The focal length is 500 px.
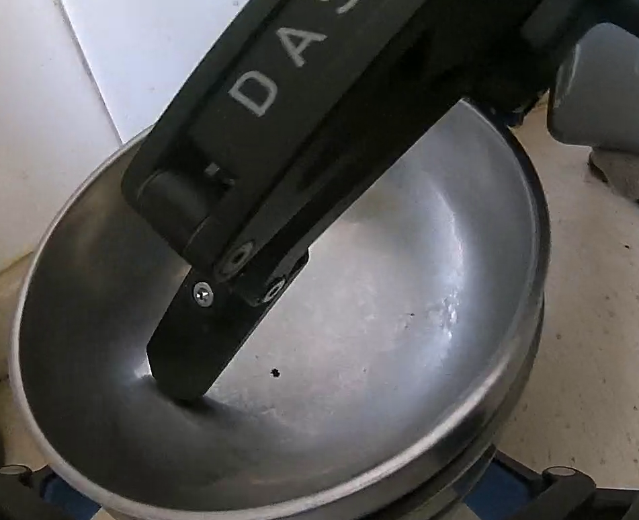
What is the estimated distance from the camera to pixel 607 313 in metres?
0.165

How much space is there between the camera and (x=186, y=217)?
0.254 ft

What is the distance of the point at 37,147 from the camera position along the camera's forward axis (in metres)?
0.182

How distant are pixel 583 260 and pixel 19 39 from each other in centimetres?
23.5

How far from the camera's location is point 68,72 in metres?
0.173

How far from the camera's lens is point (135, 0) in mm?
172

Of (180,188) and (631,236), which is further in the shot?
(631,236)

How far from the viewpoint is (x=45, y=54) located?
6.42 inches

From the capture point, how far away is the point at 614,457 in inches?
5.04

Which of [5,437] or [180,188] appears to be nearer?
[180,188]

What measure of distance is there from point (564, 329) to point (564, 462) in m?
0.050

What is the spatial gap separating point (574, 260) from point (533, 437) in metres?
0.080

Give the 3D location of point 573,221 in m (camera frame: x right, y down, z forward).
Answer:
(0.110, -0.019, 0.199)

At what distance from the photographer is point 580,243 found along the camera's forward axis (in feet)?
0.624

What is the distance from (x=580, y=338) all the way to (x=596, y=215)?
6.9 centimetres

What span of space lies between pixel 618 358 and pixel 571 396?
0.083ft

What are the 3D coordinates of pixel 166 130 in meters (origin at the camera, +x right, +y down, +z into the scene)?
(-0.024, -0.021, 0.075)

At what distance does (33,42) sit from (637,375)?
251mm

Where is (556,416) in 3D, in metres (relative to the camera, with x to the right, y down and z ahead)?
(0.076, 0.047, 0.142)

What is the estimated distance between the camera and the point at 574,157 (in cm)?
22.7
